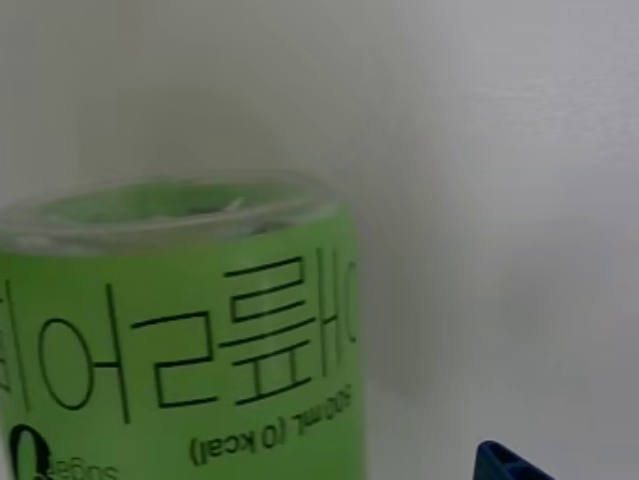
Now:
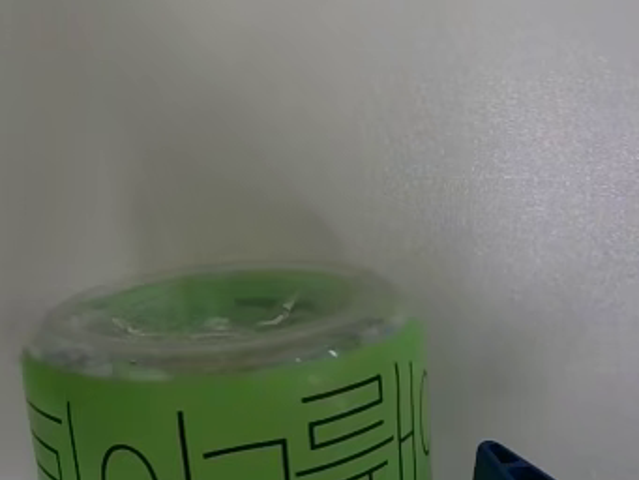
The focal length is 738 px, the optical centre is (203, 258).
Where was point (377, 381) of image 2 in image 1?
[298, 262]
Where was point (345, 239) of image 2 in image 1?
[292, 153]
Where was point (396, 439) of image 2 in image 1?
[318, 320]
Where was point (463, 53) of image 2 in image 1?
out of view
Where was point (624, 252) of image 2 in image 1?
[560, 166]
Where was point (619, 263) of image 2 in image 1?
[554, 177]
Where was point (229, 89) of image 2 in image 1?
[180, 5]
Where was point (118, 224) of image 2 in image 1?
[74, 139]
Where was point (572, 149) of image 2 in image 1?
[510, 65]
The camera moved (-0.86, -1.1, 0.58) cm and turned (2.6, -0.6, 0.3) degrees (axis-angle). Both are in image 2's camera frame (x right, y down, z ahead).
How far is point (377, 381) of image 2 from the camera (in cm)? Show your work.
Same point in image 1: (298, 262)
Lens distortion: small
Without the rotation = (298, 262) rotated by (-2.6, 0.6, -0.3) degrees = (306, 295)
Shift in y = 295 - 381 = -86 px
Pixels from centre = 295 - 258 = 37 px
Depth = (focal length * move down - pixels from centre * move ahead) / shift = (738 * (-1.1) - 37 * 0.58) / (-86) = (-811.8 - 21.46) / (-86) = -833.26 / (-86) = 9.7 cm
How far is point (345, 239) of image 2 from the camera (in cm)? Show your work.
Same point in image 1: (292, 153)
Lens distortion: small
Without the rotation = (292, 153) rotated by (-2.6, 0.6, -0.3) degrees = (299, 186)
Shift in y = 186 - 239 = -53 px
Pixels from centre = 186 - 258 = -72 px
Depth = (focal length * move down - pixels from centre * move ahead) / shift = (738 * (-1.1) - (-72) * 0.58) / (-53) = (-811.8 - (-41.76)) / (-53) = -770.04 / (-53) = 14.5 cm
